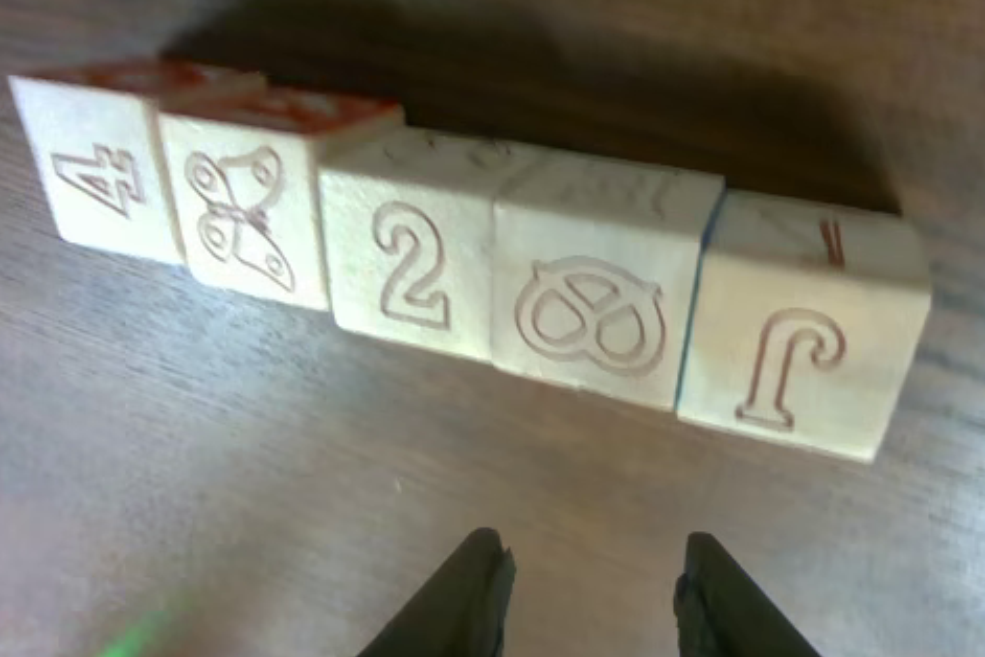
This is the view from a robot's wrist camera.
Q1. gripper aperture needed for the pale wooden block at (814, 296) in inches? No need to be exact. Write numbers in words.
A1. One inch

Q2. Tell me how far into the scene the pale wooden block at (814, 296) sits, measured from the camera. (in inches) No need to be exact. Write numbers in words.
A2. Four inches

